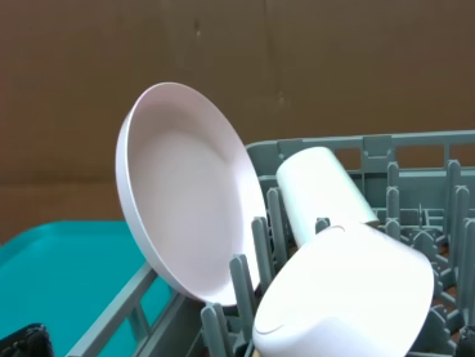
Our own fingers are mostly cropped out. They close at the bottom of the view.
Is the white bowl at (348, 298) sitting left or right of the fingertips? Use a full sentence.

To grasp the white bowl at (348, 298), the jaws have to slide right.

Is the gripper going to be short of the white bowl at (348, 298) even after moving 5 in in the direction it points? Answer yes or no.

no

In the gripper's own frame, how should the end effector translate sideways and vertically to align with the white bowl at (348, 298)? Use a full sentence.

Aligning the claw with the white bowl at (348, 298) in the tool frame takes 1.9 in to the right and 2.5 in down.

